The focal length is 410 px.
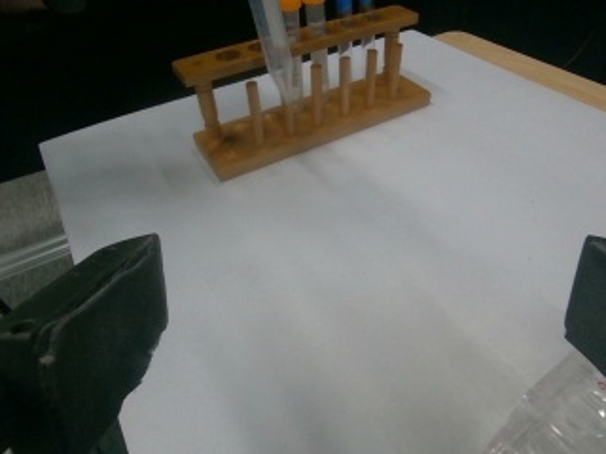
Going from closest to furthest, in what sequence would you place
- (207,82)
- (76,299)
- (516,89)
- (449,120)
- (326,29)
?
1. (76,299)
2. (207,82)
3. (326,29)
4. (449,120)
5. (516,89)

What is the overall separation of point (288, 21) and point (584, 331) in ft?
1.10

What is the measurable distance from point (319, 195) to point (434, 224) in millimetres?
96

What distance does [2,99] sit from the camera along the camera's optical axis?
3.509ft

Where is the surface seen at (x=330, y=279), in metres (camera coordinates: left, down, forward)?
(-0.019, 0.035, 0.279)

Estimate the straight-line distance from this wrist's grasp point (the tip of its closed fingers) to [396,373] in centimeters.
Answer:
14.4

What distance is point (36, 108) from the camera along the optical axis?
1.10 meters

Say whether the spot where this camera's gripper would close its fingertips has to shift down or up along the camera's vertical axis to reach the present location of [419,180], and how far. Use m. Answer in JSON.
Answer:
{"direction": "up", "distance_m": 0.046}

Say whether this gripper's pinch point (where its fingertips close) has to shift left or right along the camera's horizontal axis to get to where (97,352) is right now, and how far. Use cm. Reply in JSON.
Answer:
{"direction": "left", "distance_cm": 4.6}

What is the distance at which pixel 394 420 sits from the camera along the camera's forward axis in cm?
21.1

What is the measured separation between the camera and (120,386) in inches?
2.79

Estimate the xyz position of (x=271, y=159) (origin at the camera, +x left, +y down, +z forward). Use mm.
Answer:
(28, -61, 374)

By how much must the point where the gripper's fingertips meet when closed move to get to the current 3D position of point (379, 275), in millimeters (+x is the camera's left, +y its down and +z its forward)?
(-38, 26, 167)

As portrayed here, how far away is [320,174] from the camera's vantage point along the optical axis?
0.36m

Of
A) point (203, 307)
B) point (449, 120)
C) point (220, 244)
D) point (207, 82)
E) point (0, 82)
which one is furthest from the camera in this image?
point (0, 82)

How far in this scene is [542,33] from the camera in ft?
4.46

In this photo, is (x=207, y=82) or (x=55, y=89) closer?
(x=207, y=82)

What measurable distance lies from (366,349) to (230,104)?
0.32 m

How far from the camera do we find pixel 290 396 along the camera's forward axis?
22.4cm

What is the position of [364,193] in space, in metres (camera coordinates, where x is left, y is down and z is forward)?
(-0.051, -0.028, 0.340)

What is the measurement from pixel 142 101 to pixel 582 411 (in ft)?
3.88

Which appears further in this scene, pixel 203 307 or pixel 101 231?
pixel 101 231

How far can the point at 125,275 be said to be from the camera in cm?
7.3

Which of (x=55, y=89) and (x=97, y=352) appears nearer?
(x=97, y=352)

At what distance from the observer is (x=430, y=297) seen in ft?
0.86

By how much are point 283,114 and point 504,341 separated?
0.26m

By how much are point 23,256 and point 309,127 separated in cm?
115.6
